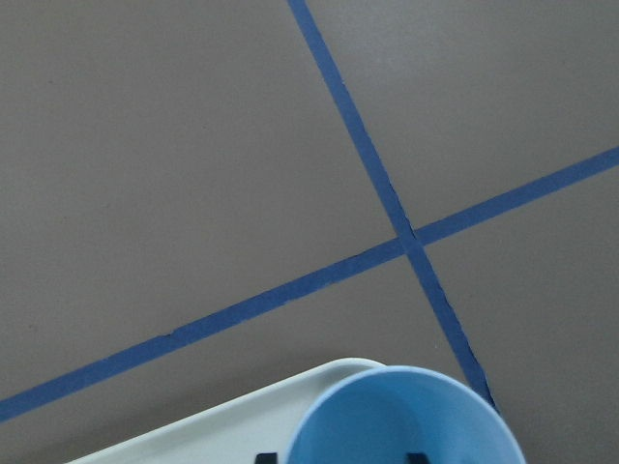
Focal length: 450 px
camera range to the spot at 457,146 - 25.4 cm
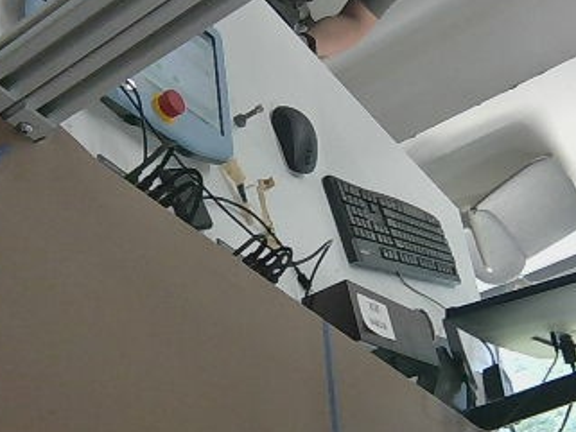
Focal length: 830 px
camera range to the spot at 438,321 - 142.2 cm
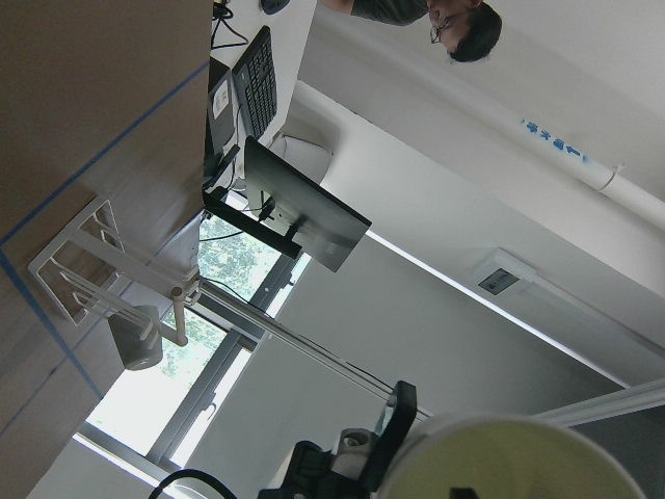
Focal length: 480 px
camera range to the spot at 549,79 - 247.8 cm
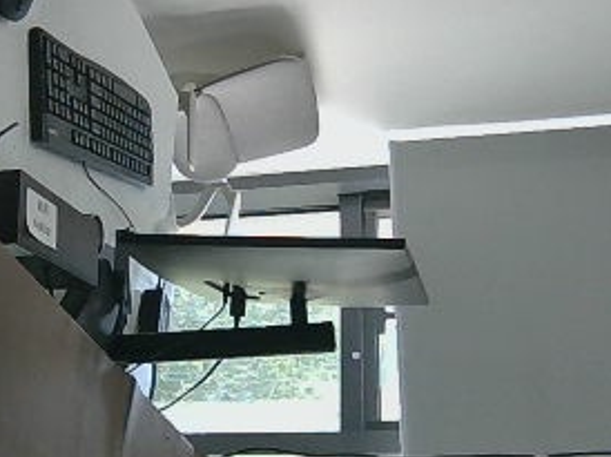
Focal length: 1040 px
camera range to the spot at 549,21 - 257.4 cm
